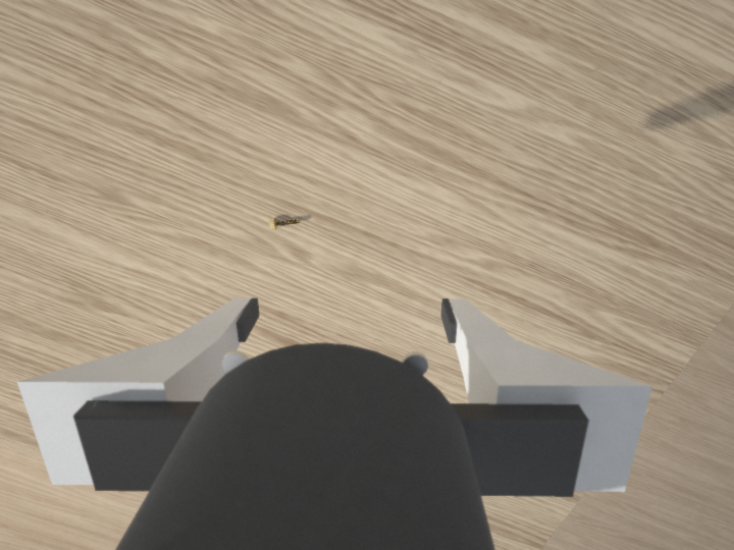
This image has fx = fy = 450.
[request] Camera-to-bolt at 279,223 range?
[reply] Around 28.0 cm
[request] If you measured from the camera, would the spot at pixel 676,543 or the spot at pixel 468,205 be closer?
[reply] The spot at pixel 468,205
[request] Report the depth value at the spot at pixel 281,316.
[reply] Around 30.7 cm
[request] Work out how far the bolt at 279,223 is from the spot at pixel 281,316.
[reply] Around 6.6 cm
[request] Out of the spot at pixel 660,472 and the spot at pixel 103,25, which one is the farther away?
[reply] The spot at pixel 660,472
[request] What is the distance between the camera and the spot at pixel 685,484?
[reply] Around 147.7 cm
